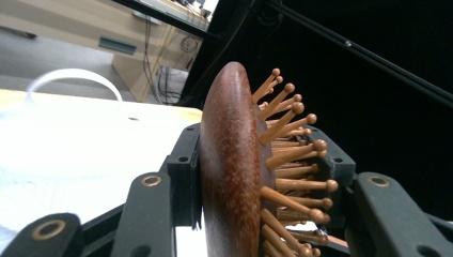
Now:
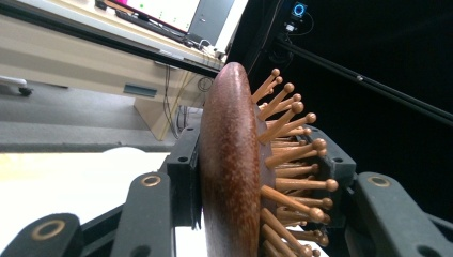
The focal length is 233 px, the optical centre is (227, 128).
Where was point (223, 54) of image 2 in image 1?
[209, 12]
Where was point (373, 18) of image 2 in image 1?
out of view
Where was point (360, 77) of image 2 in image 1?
[348, 43]
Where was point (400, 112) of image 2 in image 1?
[383, 82]
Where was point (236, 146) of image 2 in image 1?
moved
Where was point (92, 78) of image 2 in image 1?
[62, 27]
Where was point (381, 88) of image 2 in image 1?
[369, 55]
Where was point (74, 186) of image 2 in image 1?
[29, 125]
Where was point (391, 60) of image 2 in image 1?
[381, 27]
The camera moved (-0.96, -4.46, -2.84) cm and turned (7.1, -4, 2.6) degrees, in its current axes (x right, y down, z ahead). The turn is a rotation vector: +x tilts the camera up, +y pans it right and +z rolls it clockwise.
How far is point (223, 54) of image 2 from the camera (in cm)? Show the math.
Same point in image 1: (209, 12)
Lens distortion: small
With the camera's turn undone = (209, 12) rotated by (-7.1, 4, -2.6) degrees = (221, 47)
Parallax in y = 47 - 54 = -7 px, too small to triangulate
Depth ~ 176.6 cm
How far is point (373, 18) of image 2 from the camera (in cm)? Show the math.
Same point in image 1: out of view, so can't triangulate
Depth ~ 111.4 cm
